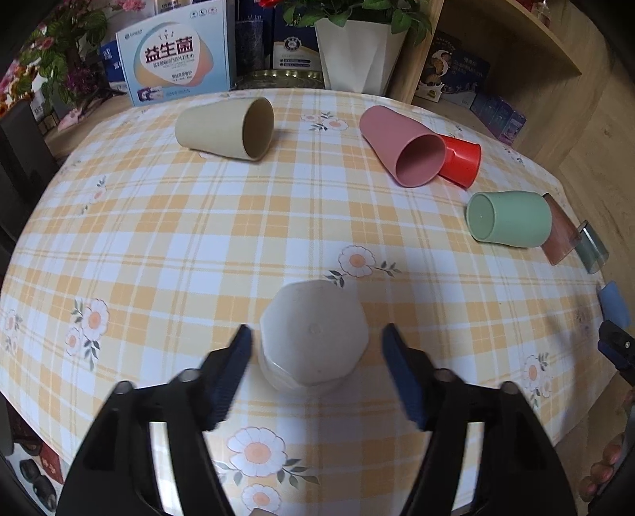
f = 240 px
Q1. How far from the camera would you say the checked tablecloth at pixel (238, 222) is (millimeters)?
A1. Roughly 207 mm.

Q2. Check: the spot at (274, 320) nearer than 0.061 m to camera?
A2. No.

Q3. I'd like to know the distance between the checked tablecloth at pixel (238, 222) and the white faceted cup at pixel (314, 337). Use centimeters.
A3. Roughly 14.4 cm.

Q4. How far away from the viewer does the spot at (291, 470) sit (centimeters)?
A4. Roughly 11.7 cm.

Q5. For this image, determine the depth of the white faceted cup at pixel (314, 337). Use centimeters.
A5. Roughly 9.9 cm.

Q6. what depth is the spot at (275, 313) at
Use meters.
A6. Roughly 0.103 m.

